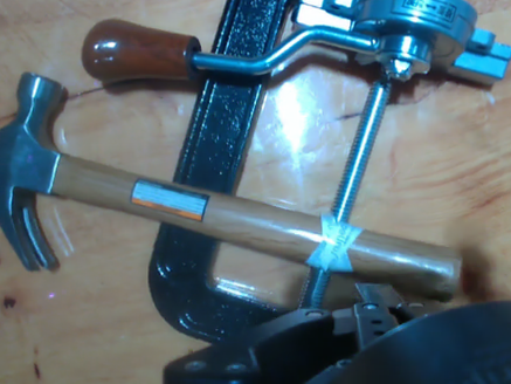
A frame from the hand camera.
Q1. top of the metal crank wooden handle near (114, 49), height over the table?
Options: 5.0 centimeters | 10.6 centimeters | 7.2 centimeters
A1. 5.0 centimeters

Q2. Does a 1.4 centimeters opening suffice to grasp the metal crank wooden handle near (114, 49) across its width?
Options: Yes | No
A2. No

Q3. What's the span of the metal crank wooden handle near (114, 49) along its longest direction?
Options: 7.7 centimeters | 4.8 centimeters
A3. 7.7 centimeters

